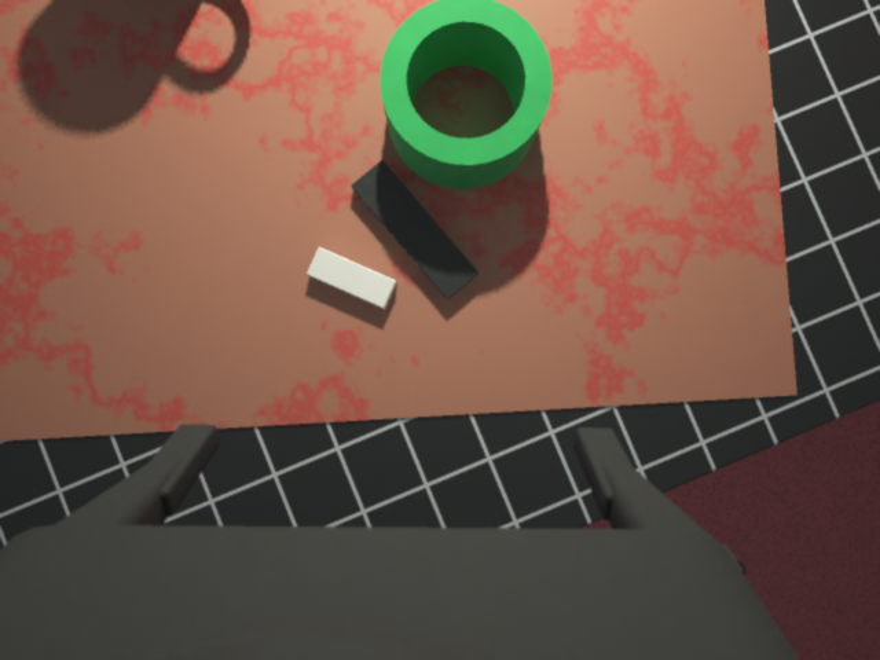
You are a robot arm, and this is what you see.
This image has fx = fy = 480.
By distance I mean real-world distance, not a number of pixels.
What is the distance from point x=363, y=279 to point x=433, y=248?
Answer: 54 mm
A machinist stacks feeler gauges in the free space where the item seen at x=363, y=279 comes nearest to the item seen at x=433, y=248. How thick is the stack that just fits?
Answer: 19 mm
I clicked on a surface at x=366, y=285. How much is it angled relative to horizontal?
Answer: 0°
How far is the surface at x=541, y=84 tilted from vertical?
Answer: 90°
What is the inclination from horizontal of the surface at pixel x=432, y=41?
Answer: 89°
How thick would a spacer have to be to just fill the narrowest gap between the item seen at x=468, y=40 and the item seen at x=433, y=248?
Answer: 13 mm
